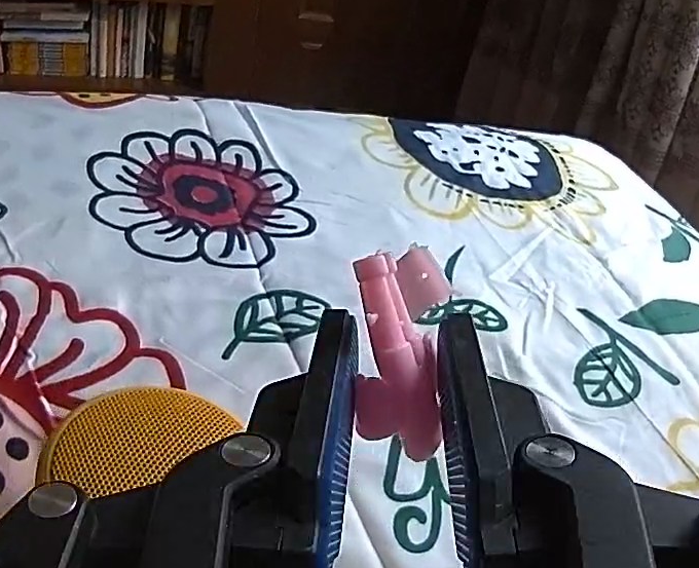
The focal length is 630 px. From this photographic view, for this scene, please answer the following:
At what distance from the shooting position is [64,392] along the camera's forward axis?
263 millimetres

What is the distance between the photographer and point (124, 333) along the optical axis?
11.80 inches

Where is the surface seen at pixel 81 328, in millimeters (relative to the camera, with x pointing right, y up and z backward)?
(-132, -26, -294)

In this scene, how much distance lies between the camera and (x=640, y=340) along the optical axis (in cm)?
37.5

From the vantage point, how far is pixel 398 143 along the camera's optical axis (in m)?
0.511

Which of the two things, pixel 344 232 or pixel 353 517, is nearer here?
pixel 353 517

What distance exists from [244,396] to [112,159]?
216 mm

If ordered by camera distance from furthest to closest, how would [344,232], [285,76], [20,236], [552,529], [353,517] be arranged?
1. [285,76]
2. [344,232]
3. [20,236]
4. [353,517]
5. [552,529]

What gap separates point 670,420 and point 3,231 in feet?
1.301

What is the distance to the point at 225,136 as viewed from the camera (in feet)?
1.511

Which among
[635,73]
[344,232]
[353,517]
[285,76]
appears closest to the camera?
[353,517]

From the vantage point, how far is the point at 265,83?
175.9cm

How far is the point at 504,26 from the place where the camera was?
5.295 feet

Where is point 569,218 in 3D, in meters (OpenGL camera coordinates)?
(0.177, 0.049, -0.486)

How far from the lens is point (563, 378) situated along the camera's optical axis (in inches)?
13.34

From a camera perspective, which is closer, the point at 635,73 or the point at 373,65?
the point at 635,73

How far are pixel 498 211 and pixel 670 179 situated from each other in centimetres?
106.0

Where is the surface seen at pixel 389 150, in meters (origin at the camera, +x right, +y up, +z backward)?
(0.032, 0.107, -0.501)

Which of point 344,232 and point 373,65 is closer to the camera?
point 344,232

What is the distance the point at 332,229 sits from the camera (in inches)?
16.01

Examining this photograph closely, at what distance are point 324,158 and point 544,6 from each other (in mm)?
1320

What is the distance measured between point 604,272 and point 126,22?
1367 millimetres

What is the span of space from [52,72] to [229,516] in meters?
1.613
